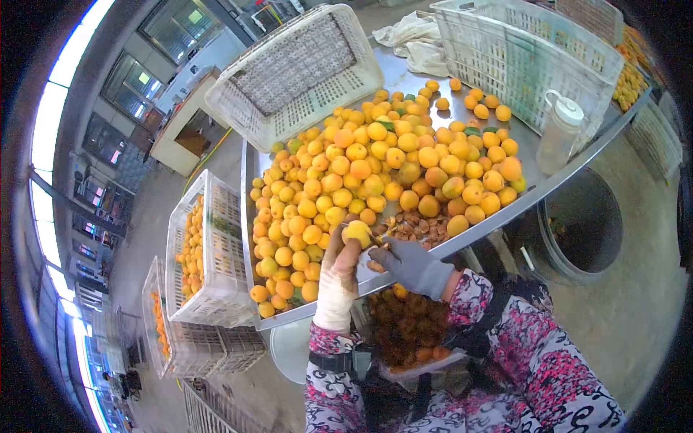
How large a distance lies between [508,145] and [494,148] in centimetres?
3.8

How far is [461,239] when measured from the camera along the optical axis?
0.364 m

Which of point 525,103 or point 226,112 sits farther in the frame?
point 226,112

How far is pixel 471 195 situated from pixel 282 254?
1.399 feet

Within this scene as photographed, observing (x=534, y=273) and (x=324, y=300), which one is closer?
(x=324, y=300)

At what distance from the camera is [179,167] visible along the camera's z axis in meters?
1.666

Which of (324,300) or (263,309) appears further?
(263,309)

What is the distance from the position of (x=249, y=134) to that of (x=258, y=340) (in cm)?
93.1

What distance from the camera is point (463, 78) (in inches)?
21.23

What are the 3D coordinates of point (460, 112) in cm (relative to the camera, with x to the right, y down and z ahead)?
(31.1, -32.0, 56.9)

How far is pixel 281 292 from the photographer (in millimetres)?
477

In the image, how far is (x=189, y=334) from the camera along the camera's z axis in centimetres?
56.7

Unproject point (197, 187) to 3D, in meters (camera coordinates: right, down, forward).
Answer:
(-0.658, -0.122, 0.726)

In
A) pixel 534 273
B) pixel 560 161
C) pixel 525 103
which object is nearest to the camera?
pixel 560 161

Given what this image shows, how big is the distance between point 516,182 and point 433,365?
0.442 metres

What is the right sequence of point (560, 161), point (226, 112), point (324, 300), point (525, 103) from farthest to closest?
1. point (226, 112)
2. point (525, 103)
3. point (560, 161)
4. point (324, 300)

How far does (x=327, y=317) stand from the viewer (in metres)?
0.309

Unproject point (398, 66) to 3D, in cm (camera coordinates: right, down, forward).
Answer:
(15.9, -59.5, 71.0)

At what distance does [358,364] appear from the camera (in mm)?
283

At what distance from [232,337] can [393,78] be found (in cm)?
124.6

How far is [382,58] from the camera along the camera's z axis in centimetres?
75.8

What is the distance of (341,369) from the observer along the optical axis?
28.2cm

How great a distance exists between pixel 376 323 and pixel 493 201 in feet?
1.406
